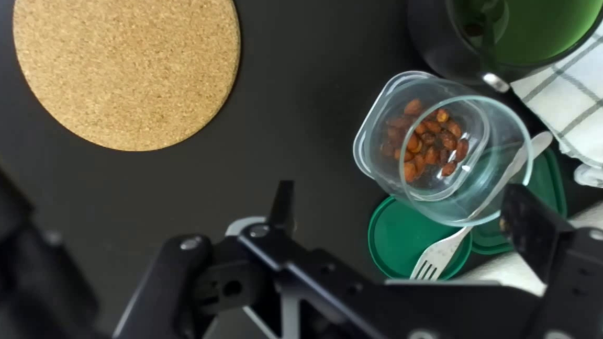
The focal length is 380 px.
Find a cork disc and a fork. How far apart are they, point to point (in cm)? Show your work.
Cork disc: pixel (127, 56), depth: about 31.7 cm
Fork: pixel (440, 252), depth: about 33.6 cm
Offset across the image: about 31.3 cm
Depth offset = 33.6 - 31.7 = 1.9 cm
Total distance = sqrt(offset across the image^2 + depth offset^2) = sqrt(31.3^2 + 1.9^2) = 31.4 cm
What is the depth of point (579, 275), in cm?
8.9
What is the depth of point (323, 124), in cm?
32.9
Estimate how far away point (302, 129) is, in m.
0.33
